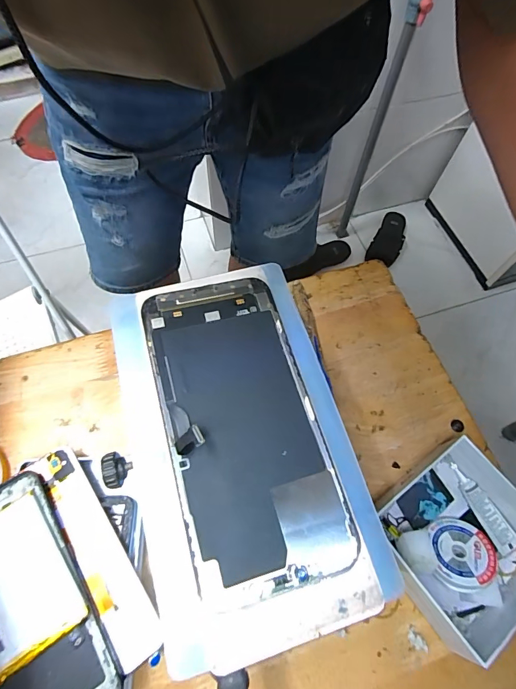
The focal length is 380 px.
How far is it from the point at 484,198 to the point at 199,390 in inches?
51.38

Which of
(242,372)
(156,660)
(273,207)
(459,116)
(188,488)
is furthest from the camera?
(459,116)

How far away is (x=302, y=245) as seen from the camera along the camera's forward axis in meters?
0.736

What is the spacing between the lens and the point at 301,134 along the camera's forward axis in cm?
32.5

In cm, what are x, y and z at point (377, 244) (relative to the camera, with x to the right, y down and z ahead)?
(40.4, -33.7, 129.7)

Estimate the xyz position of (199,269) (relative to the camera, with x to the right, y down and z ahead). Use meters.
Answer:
(-0.194, -0.249, 1.279)

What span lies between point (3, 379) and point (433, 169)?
139.0cm

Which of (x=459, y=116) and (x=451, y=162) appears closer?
(x=459, y=116)

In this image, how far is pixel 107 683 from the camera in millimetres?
236

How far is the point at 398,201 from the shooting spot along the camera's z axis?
4.541ft

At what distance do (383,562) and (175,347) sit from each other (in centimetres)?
14.6

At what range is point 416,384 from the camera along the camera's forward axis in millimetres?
354

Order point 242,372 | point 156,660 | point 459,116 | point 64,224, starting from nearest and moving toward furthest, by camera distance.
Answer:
point 242,372 → point 156,660 → point 459,116 → point 64,224

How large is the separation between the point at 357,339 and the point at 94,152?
15.88 inches

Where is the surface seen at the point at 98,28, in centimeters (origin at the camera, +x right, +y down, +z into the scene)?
(-10.5, -20.8, 25.3)

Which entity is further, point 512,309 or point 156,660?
point 512,309

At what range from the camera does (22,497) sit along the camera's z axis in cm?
28.0

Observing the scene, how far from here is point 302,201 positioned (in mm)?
624

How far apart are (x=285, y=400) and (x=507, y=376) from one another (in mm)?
1192

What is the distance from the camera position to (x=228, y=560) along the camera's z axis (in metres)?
0.170

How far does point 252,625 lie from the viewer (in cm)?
16.2

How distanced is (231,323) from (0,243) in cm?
135.5

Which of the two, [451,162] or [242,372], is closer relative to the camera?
[242,372]
